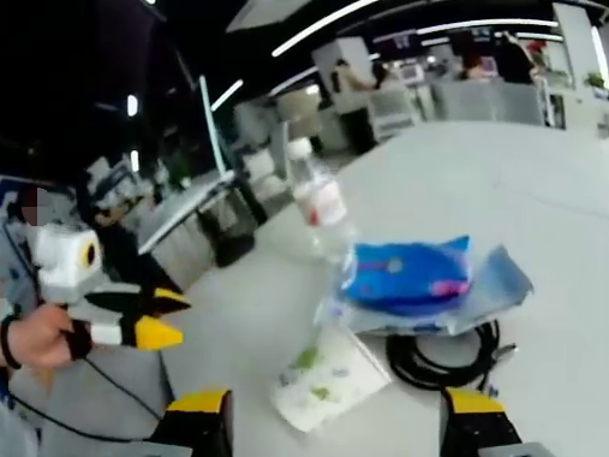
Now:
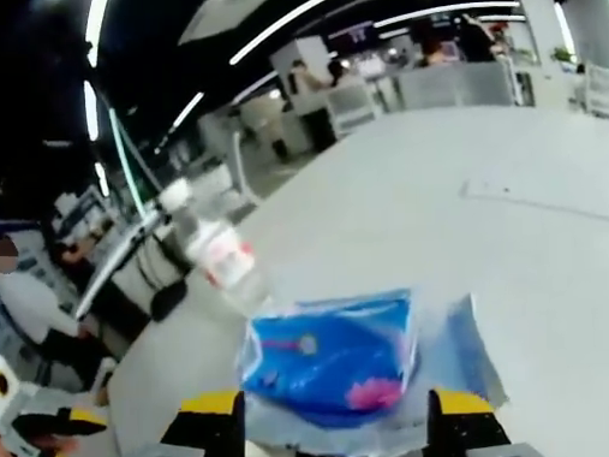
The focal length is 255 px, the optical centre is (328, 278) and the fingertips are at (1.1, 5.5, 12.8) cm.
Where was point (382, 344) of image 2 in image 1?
[451, 261]
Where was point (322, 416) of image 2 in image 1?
[407, 308]
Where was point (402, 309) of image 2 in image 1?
[465, 242]
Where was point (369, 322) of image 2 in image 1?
[441, 248]
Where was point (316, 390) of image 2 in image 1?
[405, 288]
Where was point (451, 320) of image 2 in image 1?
[492, 260]
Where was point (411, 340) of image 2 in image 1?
[469, 261]
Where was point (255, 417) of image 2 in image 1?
[351, 318]
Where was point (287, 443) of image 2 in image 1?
[384, 326]
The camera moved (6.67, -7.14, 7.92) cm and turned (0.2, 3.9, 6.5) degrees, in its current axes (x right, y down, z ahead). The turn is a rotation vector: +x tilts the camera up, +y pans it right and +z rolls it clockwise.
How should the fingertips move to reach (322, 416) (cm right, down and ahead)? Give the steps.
Same point in image 1: (407, 308)
Lens distortion: too large to triangulate
Depth ≈ 15.0 cm
Right of the camera ≈ -0.4 cm
Down from the camera ≈ 9.1 cm
From the fingertips = (right, down, depth) - fingertips = (-0.4, 9.1, 15.0) - (1.1, 5.5, 12.8) = (-1.5, 3.6, 2.2) cm
Between the fingers? no
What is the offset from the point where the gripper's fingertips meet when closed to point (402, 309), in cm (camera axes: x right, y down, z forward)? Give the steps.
Same point in image 1: (465, 242)
Lens distortion: too large to triangulate
Depth ≈ 15.5 cm
Right of the camera ≈ 4.7 cm
Down from the camera ≈ 2.0 cm
From the fingertips = (right, down, depth) - fingertips = (4.7, 2.0, 15.5) - (1.1, 5.5, 12.8) = (3.6, -3.5, 2.7) cm
Between the fingers? no
